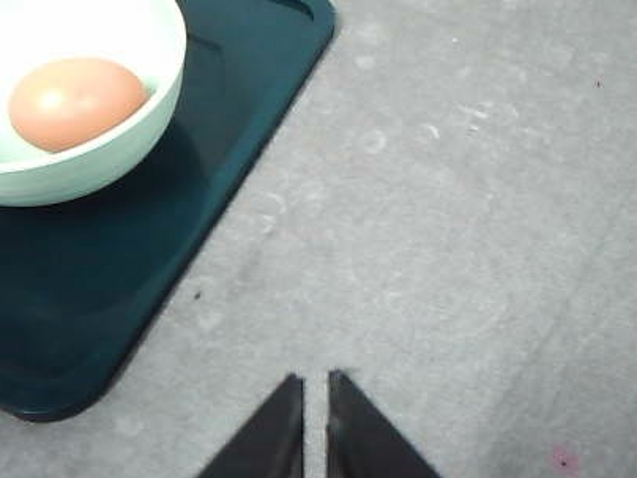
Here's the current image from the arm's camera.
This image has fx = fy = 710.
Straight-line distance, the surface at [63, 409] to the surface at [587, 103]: 289mm.
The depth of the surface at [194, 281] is 308mm.
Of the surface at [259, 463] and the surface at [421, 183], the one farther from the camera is the surface at [421, 183].
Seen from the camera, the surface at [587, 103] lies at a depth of 371mm.
